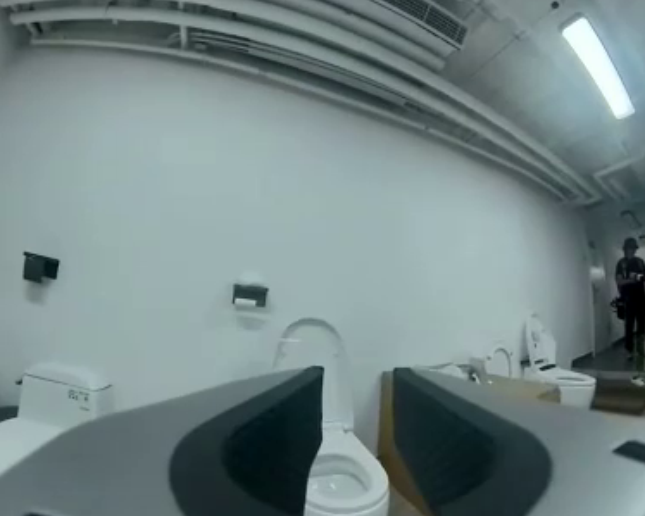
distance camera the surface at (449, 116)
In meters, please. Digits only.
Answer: 1.69
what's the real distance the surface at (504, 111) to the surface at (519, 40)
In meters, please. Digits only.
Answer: 0.79
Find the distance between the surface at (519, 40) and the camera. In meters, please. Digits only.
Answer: 1.18
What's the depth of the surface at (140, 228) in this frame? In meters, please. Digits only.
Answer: 1.23
